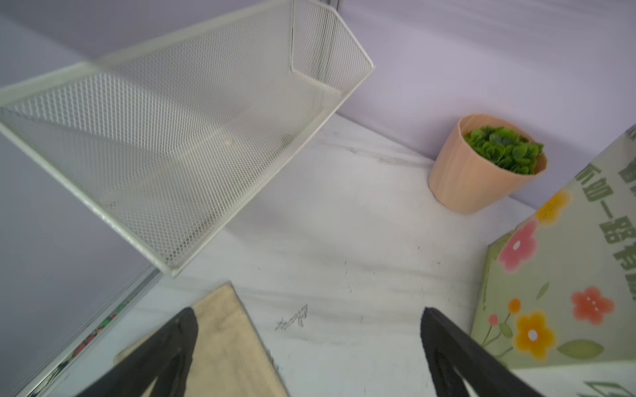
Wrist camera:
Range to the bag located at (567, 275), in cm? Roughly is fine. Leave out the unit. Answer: 20
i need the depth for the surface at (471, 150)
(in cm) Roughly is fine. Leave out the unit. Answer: 33
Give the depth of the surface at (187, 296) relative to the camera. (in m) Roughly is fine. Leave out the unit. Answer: 0.29
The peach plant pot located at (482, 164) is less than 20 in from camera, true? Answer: yes
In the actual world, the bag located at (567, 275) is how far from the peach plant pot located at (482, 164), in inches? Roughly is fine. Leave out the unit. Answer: 7
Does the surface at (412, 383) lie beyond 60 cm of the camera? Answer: no
